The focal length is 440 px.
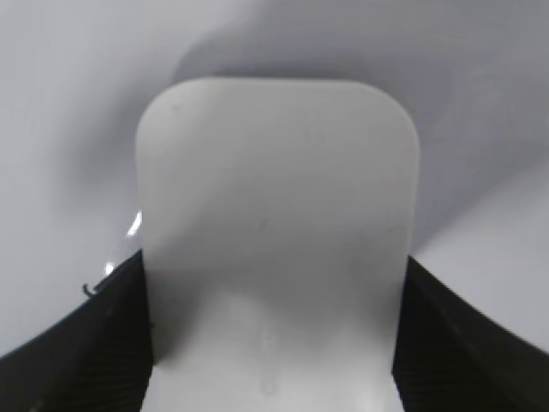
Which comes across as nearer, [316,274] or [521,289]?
[316,274]

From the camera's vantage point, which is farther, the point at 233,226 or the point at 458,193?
the point at 458,193

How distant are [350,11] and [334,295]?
0.236ft

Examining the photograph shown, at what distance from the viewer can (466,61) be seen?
0.387 feet

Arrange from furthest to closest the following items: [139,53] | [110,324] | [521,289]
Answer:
[521,289] > [139,53] > [110,324]

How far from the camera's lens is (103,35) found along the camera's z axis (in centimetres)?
11.6

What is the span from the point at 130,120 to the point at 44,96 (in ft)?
0.080

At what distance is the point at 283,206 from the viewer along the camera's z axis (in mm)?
95

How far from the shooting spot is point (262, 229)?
96 mm

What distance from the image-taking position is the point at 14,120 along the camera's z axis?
0.417 ft

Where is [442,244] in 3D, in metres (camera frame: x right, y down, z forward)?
(0.055, 0.013, 0.144)

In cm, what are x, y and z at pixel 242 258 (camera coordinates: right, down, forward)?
(-0.7, 1.2, 9.8)

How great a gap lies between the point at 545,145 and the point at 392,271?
0.220ft

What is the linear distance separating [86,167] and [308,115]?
77mm

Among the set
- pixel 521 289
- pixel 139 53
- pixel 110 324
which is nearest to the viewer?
pixel 110 324

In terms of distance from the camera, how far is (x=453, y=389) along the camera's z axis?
0.077m

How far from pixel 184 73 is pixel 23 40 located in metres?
0.044

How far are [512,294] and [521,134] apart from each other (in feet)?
0.188

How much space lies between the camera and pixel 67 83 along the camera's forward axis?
12.2cm

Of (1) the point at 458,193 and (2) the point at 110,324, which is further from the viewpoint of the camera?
(1) the point at 458,193

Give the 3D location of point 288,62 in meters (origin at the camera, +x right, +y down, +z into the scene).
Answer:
(0.004, -0.039, 0.118)

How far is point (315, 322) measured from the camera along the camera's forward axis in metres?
0.102

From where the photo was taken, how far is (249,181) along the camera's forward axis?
0.307 feet
